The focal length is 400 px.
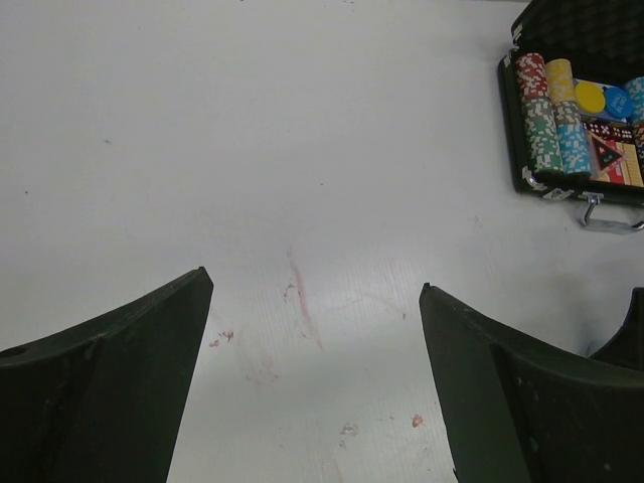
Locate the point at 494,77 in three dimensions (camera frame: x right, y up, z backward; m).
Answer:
(0.244, 0.242, -0.560)

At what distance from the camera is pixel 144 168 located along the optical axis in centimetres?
40.5

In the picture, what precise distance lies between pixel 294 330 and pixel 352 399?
3.55 inches

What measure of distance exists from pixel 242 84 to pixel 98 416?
0.445 meters

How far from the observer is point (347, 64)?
19.80 inches

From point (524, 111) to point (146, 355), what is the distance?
0.557 metres

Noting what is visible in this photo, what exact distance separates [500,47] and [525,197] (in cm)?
24.1

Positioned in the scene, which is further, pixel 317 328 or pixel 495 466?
pixel 317 328

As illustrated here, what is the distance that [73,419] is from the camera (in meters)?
0.070

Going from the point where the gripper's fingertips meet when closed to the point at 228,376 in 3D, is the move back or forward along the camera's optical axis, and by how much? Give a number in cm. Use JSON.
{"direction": "forward", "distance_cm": 22.1}

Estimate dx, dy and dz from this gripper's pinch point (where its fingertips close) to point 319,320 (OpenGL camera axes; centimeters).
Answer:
(0.1, -5.7, -25.6)

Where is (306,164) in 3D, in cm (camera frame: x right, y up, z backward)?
(-2.1, 9.3, -45.0)

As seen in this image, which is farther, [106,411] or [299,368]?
[299,368]

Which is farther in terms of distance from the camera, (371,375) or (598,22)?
(598,22)

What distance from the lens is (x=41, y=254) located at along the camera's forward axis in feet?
1.182

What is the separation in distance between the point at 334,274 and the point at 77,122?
0.309 meters

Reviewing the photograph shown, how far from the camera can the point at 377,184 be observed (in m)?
0.466

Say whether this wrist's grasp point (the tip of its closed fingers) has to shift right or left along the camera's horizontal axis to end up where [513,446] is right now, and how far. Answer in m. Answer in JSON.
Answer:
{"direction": "right", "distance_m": 0.045}

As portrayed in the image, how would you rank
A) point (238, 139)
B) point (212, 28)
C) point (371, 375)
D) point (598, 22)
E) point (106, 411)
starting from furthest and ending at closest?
point (598, 22) > point (212, 28) > point (238, 139) > point (371, 375) > point (106, 411)

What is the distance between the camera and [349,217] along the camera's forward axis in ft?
1.462

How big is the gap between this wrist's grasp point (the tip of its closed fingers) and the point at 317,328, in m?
0.262

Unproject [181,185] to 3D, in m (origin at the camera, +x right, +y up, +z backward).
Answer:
(-0.149, 0.063, -0.409)

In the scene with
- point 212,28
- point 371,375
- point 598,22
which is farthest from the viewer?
point 598,22

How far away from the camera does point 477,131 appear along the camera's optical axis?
0.525m

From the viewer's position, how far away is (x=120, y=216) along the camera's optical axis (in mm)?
386

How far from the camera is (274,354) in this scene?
0.386m

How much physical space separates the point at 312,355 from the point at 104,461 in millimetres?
322
